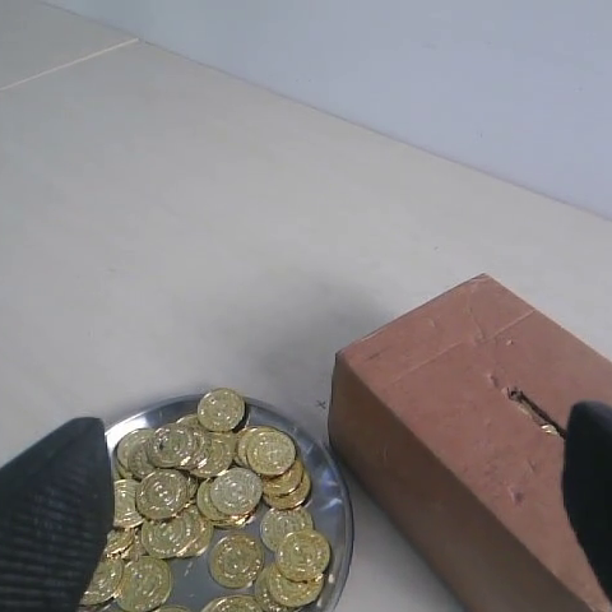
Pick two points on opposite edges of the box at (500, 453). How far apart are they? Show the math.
Actual size ~ 16.4 cm
Edges: (415, 547), (594, 352)
Size in pixels = sqrt((594 - 415)**2 + (547 - 352)**2) = 265 px
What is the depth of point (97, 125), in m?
0.780
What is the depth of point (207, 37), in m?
0.913
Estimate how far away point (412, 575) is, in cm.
38.9
